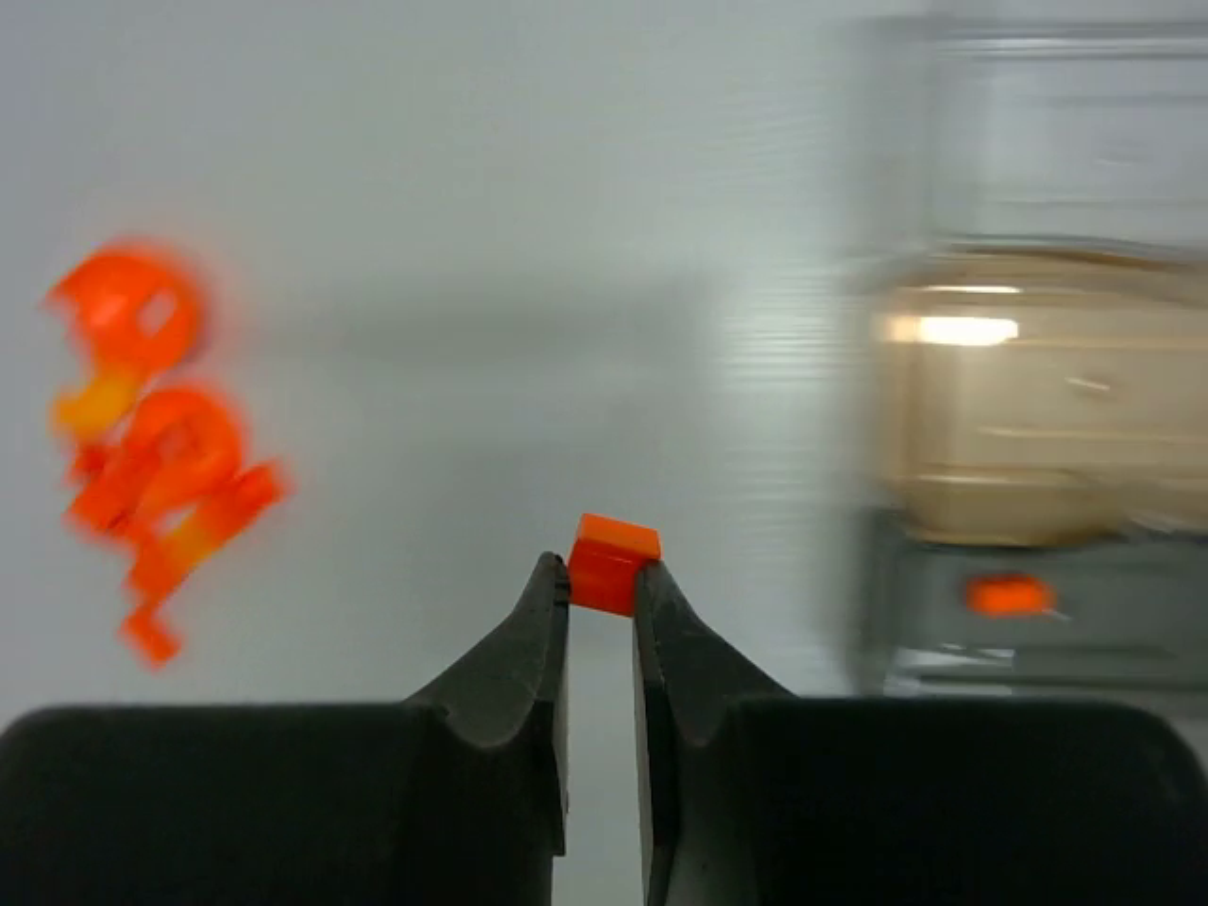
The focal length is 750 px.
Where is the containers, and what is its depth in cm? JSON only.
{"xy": [1020, 425], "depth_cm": 26.1}
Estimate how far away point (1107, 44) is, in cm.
24.0
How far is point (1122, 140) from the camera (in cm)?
24.4
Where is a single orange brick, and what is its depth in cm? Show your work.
Position in the image: (614, 561)
Endpoints: (602, 609), (624, 522)
Size in the image = sqrt((624 - 602)**2 + (609 - 522)**2) = 90 px
Physical size ~ 1.8 cm
Depth = focal length * physical size / size in the image = 750 * 1.8 / 90 = 15.0 cm
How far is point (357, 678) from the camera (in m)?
0.296
